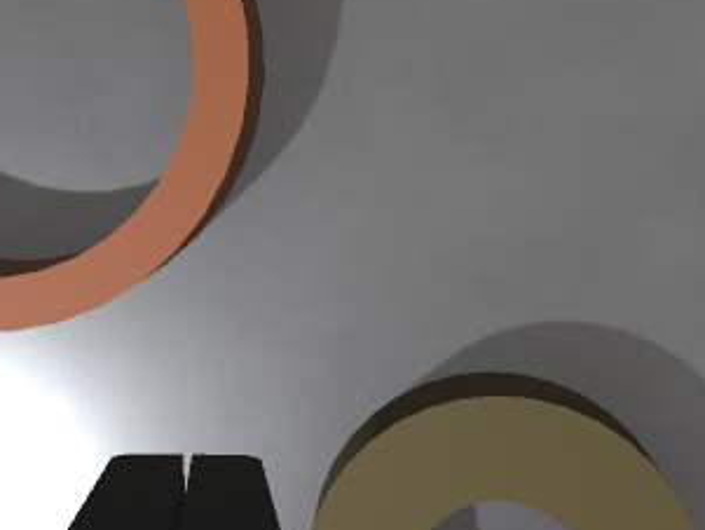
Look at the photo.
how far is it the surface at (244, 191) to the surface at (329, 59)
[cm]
About 3.0cm apart.
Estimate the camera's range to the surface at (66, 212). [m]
Roughly 0.238m from the viewpoint.
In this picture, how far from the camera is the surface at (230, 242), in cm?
Roughly 23.8cm from the viewpoint.
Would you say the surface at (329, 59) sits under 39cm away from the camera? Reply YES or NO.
YES.
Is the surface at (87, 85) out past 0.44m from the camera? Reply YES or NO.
NO.
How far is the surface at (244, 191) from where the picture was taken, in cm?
Its depth is about 23.6cm.
